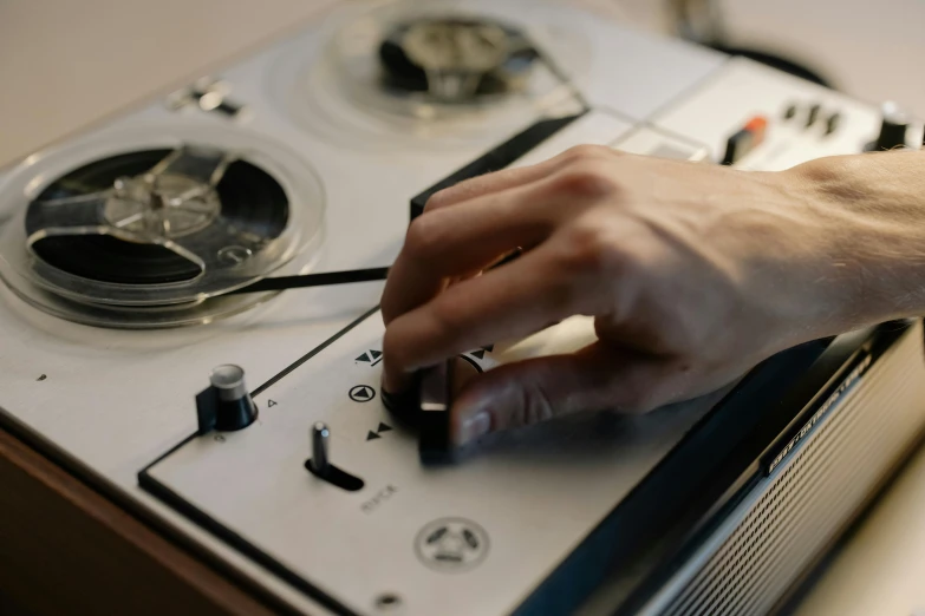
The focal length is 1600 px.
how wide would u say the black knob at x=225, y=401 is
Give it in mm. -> 19
